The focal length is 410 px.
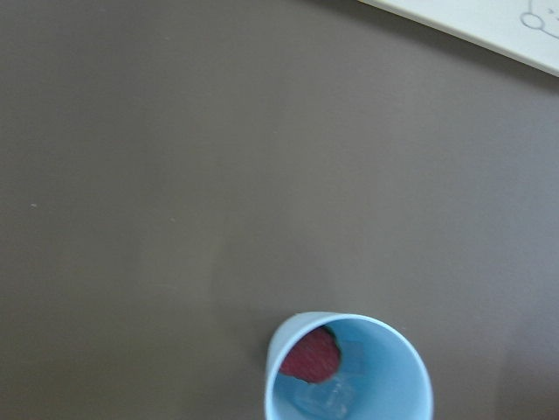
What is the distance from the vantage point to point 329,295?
10.38 inches

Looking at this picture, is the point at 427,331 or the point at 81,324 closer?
the point at 81,324

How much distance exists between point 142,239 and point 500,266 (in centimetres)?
23.9

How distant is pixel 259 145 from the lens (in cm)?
26.9

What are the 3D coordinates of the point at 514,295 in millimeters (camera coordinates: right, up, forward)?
(161, -57, 278)

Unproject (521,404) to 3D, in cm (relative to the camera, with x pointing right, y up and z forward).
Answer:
(16.1, -12.9, 27.0)

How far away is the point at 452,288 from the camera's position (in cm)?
27.4

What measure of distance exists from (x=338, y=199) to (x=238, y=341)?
0.112m

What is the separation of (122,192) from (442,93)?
8.98 inches

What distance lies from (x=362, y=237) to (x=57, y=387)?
20.8 centimetres

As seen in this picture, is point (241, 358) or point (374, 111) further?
point (374, 111)

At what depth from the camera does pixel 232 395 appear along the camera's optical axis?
0.822 ft

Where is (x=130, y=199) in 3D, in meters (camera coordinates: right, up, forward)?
(-0.094, 0.008, 0.256)

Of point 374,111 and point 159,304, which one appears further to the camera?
point 374,111

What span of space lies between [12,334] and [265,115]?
8.10 inches

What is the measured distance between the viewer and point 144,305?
25.0cm

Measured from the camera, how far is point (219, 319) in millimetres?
254

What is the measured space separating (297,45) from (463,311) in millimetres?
213

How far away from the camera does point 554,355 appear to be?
0.276 m

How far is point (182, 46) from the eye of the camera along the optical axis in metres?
0.270

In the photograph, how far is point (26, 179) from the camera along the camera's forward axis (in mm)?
250
